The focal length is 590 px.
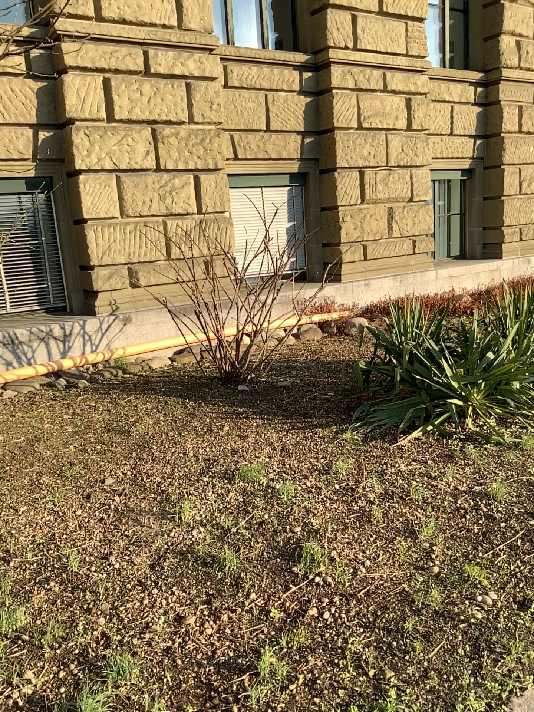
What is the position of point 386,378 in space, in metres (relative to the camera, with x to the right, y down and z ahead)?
(0.92, 0.23, 4.50)

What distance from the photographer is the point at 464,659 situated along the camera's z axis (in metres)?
1.98

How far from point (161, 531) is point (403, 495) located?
1.26m

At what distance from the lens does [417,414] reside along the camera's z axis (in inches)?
161

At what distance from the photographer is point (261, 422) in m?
4.23

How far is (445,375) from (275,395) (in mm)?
1365

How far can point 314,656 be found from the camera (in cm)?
202

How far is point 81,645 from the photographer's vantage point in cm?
210

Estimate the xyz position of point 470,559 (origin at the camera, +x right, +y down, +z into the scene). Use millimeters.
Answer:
(884, 913, 2553)

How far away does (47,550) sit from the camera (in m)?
2.70

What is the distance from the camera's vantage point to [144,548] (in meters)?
2.72

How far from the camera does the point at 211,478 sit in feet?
11.1

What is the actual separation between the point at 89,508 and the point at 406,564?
63.9 inches

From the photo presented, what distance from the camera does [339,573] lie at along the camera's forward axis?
2.48m

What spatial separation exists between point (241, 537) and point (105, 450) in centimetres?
141

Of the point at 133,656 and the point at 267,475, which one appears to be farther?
the point at 267,475

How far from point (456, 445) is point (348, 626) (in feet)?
5.77

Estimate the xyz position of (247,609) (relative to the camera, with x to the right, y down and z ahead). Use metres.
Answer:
(-0.07, 1.01, 2.29)

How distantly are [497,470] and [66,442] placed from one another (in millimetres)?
2695
